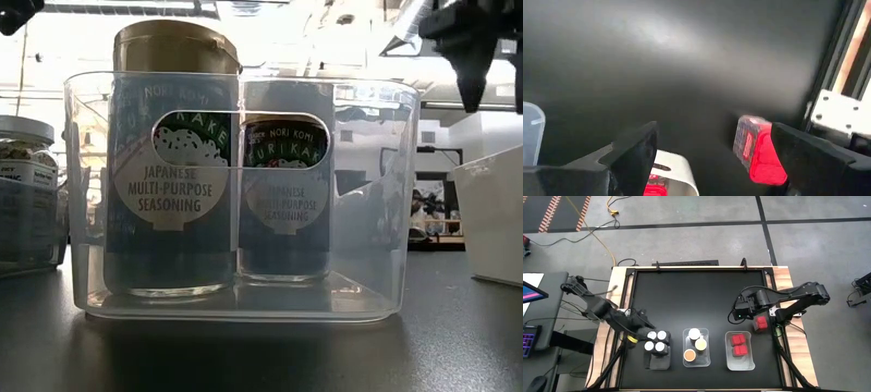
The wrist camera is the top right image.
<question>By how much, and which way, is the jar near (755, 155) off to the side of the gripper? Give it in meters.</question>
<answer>0.05 m right or so.</answer>
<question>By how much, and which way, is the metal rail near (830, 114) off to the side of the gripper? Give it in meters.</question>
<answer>0.20 m right or so.</answer>
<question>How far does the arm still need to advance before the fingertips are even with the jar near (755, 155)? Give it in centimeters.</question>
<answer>Approximately 8 cm.</answer>
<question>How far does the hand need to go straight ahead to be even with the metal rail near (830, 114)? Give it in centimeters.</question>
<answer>Something like 16 cm.</answer>
